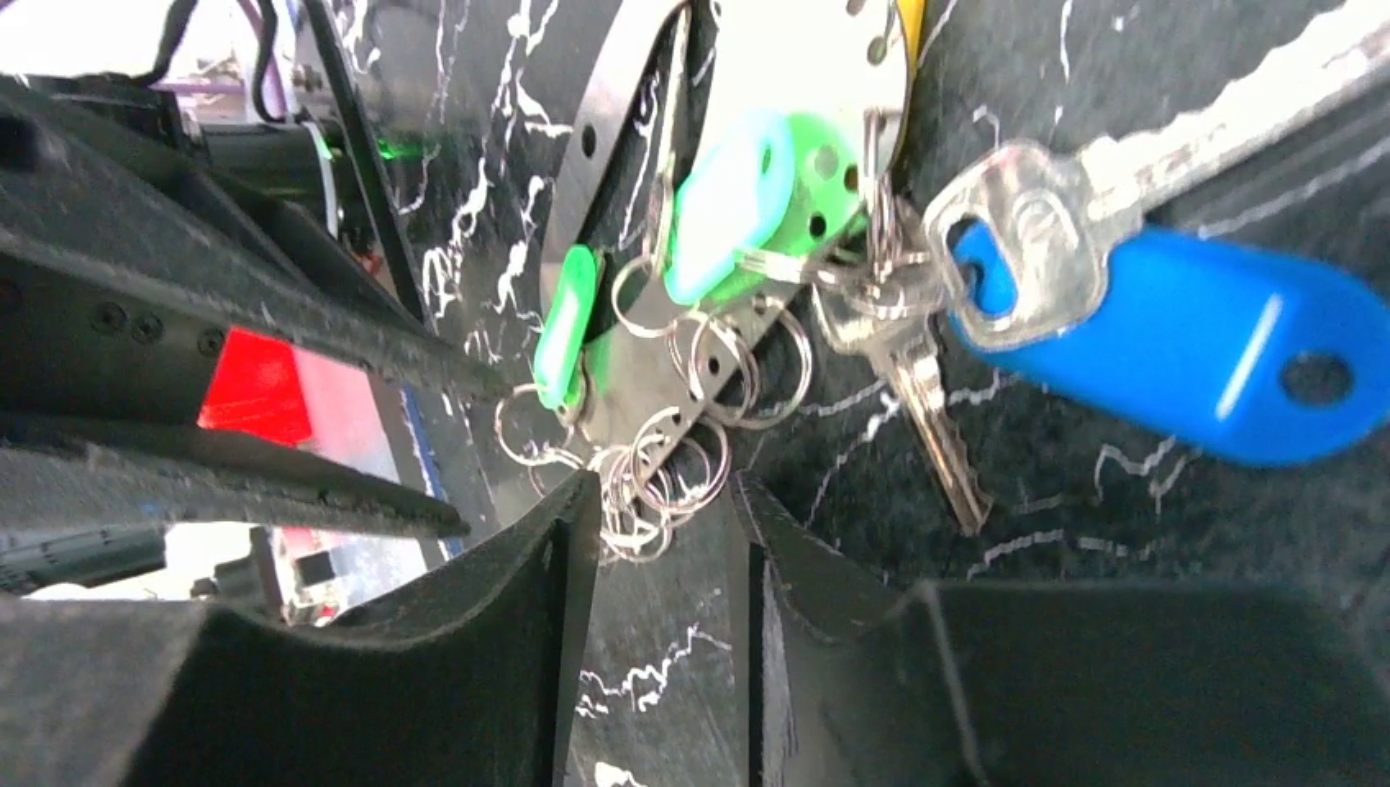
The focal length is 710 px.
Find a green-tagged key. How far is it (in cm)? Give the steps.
Pixel: (576, 291)
Opposite edges: (552, 409), (576, 247)
Span in pixels = √((576 - 552)² + (409 - 247)²) = 164 px
Real span ≈ 4.6 cm
Depth = focal length · real span / span in pixels = 710 · 4.6 / 164 = 19.9 cm
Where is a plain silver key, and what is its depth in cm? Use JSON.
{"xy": [1059, 205], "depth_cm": 8.6}
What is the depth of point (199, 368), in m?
0.161
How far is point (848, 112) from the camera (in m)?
0.104
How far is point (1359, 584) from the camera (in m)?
0.074
